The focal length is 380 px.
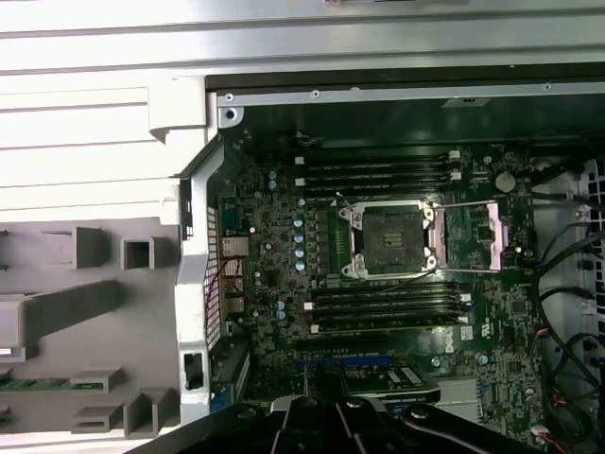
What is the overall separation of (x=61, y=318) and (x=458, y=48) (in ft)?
1.471

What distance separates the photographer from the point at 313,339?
1.187 feet

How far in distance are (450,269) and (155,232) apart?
296 millimetres

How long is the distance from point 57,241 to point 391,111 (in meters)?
0.341

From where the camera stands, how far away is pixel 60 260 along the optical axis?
37.2cm

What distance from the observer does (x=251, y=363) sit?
0.362 meters

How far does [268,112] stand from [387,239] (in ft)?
0.613

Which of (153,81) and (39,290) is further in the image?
(39,290)

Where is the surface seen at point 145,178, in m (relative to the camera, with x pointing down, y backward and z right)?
(-0.055, -0.382, -0.160)

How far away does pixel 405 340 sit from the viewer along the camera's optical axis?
36.6cm

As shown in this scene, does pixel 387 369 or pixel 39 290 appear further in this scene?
pixel 39 290

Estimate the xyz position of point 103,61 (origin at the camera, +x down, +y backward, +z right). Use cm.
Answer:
(-17.7, -38.4, -20.5)

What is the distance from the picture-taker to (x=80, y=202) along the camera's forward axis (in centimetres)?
38.0

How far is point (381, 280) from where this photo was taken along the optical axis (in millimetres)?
366

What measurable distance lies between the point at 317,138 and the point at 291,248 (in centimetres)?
10.7

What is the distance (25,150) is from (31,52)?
0.102 metres

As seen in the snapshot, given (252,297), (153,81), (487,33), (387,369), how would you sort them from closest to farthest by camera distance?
(153,81) → (387,369) → (252,297) → (487,33)

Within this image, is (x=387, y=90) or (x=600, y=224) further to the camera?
(x=600, y=224)

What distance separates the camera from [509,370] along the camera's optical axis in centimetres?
36.6

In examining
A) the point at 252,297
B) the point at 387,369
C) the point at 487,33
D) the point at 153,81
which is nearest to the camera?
the point at 153,81

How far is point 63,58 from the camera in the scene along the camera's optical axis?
38.3 centimetres

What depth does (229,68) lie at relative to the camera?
1.268ft

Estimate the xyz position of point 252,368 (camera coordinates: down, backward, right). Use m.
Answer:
(0.132, -0.362, -0.047)
